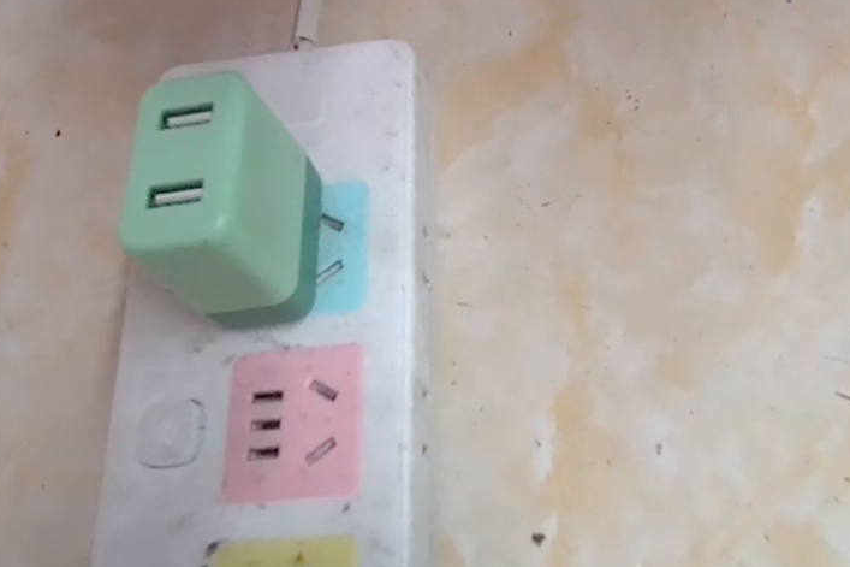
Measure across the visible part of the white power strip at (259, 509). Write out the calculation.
Real size ≈ 8.0 cm
Edges: (103, 488), (429, 533)
Size in pixels = √((429 − 103)² + (533 − 488)²) = 329 px
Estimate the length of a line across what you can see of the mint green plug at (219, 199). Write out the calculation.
Real size ≈ 5.3 cm
Edges: (215, 319), (224, 72)
Size in pixels = √((224 − 215)² + (319 − 72)²) = 247 px
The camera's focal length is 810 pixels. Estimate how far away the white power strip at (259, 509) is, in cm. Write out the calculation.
Depth = focal length × real size / size in pixels = 810 × 8.0 / 329 = 19.7 cm
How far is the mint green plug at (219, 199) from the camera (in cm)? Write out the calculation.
Depth = focal length × real size / size in pixels = 810 × 5.3 / 247 = 17.4 cm
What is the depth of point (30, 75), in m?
0.286
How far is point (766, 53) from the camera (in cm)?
24.8
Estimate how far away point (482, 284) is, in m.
0.233
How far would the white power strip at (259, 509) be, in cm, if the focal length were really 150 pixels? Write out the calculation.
Depth = focal length × real size / size in pixels = 150 × 8.0 / 329 = 3.6 cm
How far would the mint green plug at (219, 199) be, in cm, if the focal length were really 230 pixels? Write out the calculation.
Depth = focal length × real size / size in pixels = 230 × 5.3 / 247 = 4.9 cm
